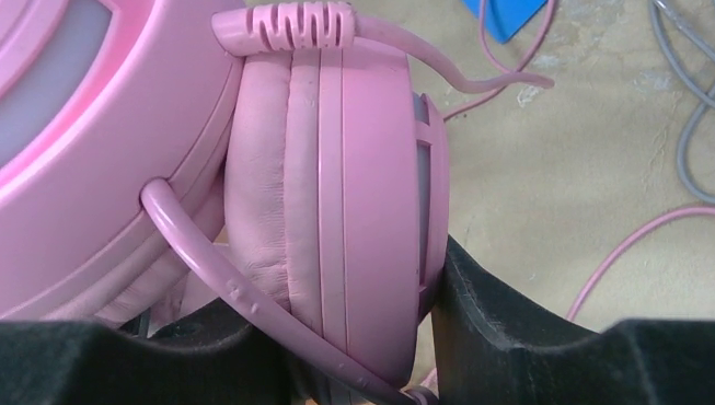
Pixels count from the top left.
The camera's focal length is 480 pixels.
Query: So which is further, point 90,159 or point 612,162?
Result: point 612,162
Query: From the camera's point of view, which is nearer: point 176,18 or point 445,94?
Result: point 176,18
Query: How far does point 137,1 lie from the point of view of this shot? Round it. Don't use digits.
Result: nine centimetres
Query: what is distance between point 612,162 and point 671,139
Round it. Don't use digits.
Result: four centimetres
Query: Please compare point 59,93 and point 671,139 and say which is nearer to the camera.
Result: point 59,93
